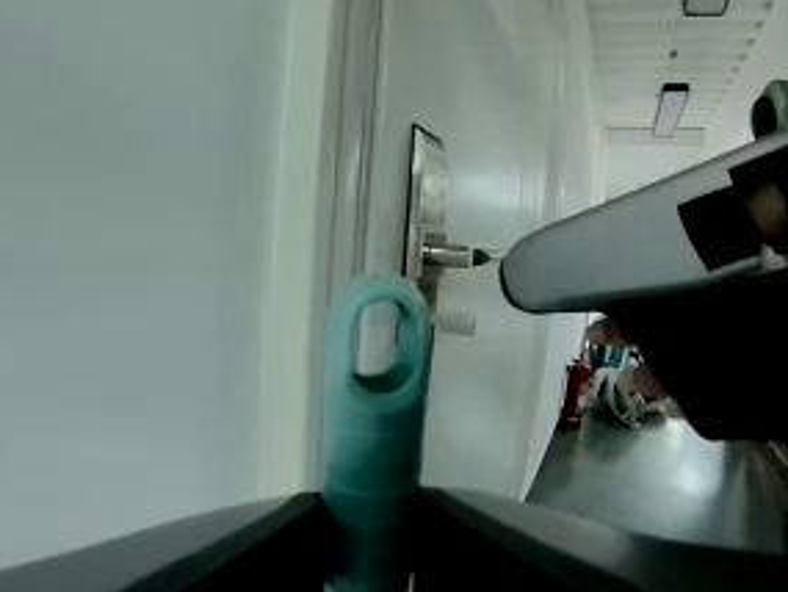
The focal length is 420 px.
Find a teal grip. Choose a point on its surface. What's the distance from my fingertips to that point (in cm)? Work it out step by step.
Where the fingertips would meet: pixel (397, 478), depth ~ 11.0 cm
Teal grip: pixel (371, 416), depth ~ 9.4 cm
Ahead = object depth - fingertip depth = 9.4 - 11.0 = -1.6 cm
Right of the fingertips ~ -0.7 cm
Down from the fingertips ~ -2.3 cm
Total distance = sqrt(ahead**2 + right**2 + down**2) = sqrt((-1.6)**2 + (-0.7)**2 + (-2.3)**2) = 2.9 cm
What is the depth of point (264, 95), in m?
0.23
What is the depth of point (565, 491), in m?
1.73
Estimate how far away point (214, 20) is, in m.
0.20
